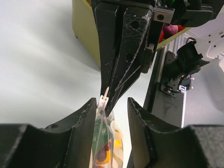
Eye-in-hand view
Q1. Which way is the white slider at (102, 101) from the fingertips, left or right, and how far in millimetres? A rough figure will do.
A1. left: 10mm

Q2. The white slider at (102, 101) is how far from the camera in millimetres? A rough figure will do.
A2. approximately 156mm

